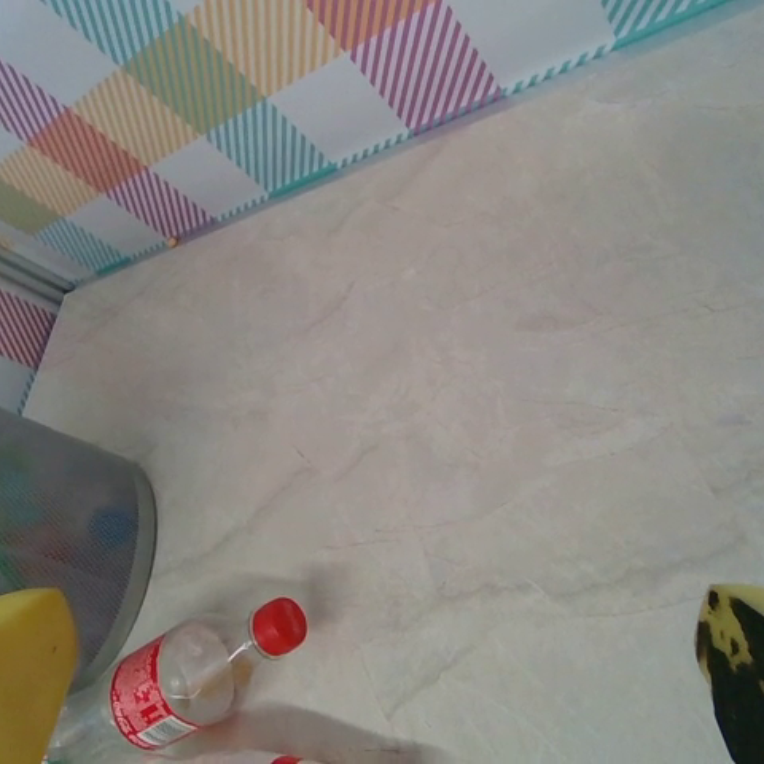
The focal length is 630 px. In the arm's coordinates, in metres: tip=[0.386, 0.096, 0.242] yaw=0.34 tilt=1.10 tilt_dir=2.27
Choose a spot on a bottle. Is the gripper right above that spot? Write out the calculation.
Bottle: at (182, 683)
Spot straight below the gripper: (702, 696)
Error right in the image ≈ -0.271 m
Error up in the image ≈ 0.016 m
Image right, in the arm's axes = (cos(yaw), sin(yaw)) = (cos(0.34), sin(0.34)) = (0.943, 0.333)
Image up, in the arm's axes = (-sin(yaw), cos(yaw)) = (-0.333, 0.943)
Move = error right × image right + error up × image up = -0.271 × (0.943, 0.333) + 0.016 × (-0.333, 0.943) = (-0.261, -0.075) m
Goal = tip + move = (0.386, 0.096) + (-0.261, -0.075) = (0.125, 0.021) m
Length of the move = √((-0.261)² + (-0.075)²) = 0.272 m
Lined up (within 0.02 m)? 0.272 ≥ 0.02, so no
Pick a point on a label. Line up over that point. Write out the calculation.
Label: at (147, 720)
Spot straight below the gripper: (702, 696)
Error right in the image ≈ -0.297 m
Error up in the image ≈ -0.002 m
Image right, in the arm's axes = (cos(yaw), sin(yaw)) = (cos(0.34), sin(0.34)) = (0.943, 0.333)
Image up, in the arm's axes = (-sin(yaw), cos(yaw)) = (-0.333, 0.943)
Move = error right × image right + error up × image up = -0.297 × (0.943, 0.333) + (-0.002) × (-0.333, 0.943) = (-0.279, -0.101) m
Goal = tip + move = (0.386, 0.096) + (-0.279, -0.101) = (0.107, -0.005) m
Length of the move = √((-0.279)² + (-0.101)²) = 0.297 m
Lined up before moving (within 0.02 m)? 0.297 ≥ 0.02, so no
